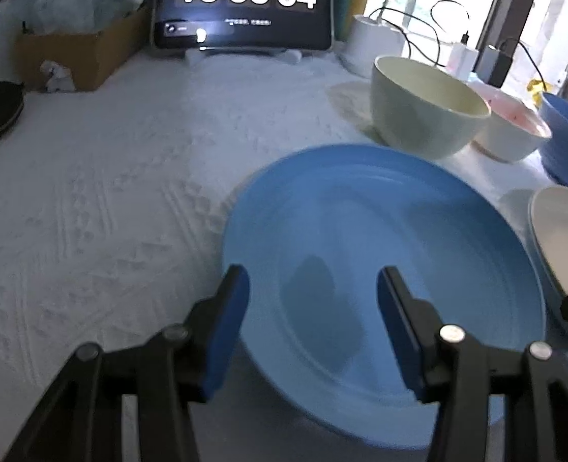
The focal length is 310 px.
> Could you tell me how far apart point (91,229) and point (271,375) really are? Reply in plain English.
About 5.4 inches apart.
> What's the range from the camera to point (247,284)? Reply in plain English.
4.5 inches.
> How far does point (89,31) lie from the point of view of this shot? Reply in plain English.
It's 8.6 inches away.
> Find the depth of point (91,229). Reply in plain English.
6.5 inches.
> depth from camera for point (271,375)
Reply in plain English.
About 4.3 inches.
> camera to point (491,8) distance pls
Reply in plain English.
Point (491,8) sits about 17.4 inches away.
